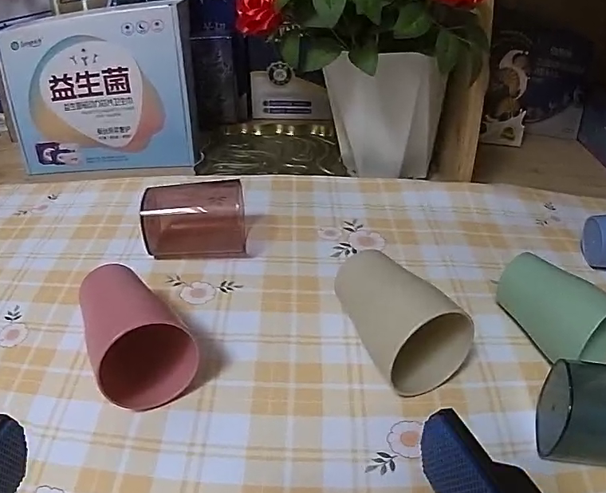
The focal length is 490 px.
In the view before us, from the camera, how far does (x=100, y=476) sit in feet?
0.874

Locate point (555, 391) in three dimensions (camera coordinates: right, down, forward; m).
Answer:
(0.174, 0.092, 0.290)

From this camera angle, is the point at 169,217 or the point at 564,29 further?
the point at 564,29

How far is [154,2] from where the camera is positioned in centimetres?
57.9

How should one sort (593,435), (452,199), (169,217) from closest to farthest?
1. (593,435)
2. (169,217)
3. (452,199)

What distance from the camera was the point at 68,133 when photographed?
2.112 ft

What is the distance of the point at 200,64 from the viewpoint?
719 millimetres

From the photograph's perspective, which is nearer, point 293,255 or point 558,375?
point 558,375

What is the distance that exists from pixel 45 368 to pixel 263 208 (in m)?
0.290

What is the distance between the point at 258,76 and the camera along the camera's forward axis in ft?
2.605

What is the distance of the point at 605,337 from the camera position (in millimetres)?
350

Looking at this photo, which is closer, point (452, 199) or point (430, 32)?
point (430, 32)

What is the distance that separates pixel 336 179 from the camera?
60.1 centimetres

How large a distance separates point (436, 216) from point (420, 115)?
0.128 meters

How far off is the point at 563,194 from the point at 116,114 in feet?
2.171

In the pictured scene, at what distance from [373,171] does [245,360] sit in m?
0.358

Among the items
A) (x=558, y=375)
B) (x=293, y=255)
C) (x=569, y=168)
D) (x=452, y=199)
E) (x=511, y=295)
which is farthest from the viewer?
(x=569, y=168)

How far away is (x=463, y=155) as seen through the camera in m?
0.583

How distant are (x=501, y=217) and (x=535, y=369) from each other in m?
0.233

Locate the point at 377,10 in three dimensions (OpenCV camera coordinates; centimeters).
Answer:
(7.4, -21.3, 40.9)

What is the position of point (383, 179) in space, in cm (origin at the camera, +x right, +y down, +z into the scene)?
(10.2, -8.3, 60.5)

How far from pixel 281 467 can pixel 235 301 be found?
6.47 inches

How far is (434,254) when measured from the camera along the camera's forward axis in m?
0.481
